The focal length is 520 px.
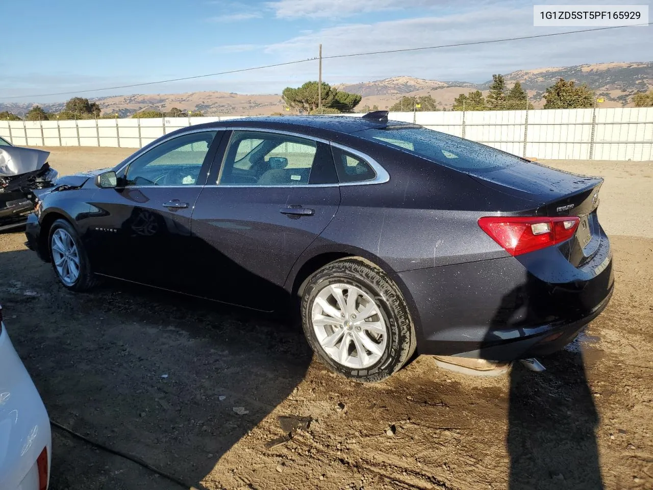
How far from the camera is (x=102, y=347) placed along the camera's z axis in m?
3.94

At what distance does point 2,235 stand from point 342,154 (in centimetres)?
657

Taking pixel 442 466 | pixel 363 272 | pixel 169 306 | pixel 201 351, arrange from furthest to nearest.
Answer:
pixel 169 306 > pixel 201 351 > pixel 363 272 > pixel 442 466

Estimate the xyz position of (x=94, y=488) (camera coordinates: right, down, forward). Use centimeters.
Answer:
(-109, 114, 245)

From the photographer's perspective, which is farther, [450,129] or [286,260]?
[450,129]

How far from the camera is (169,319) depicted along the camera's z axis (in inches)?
175

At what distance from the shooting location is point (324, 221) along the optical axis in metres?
3.32

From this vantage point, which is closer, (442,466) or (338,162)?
(442,466)

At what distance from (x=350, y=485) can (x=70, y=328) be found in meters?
2.90

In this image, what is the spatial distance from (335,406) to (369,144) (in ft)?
5.42

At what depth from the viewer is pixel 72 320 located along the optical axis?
14.6 ft

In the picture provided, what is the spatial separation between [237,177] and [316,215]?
2.80 ft

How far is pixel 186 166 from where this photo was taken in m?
4.46

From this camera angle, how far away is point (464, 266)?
2.83 meters

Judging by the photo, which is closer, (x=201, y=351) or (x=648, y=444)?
(x=648, y=444)

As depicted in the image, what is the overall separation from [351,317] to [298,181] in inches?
39.2

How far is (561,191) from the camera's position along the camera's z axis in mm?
3020

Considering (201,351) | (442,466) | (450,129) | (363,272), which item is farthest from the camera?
(450,129)

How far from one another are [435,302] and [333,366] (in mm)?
887

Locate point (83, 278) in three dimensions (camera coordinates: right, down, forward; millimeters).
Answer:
(-2300, 321, 4945)

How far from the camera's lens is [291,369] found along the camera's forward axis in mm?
3600

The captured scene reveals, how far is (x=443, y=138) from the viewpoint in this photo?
13.1 feet

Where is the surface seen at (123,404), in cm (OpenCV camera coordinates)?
(-123, 97, 317)
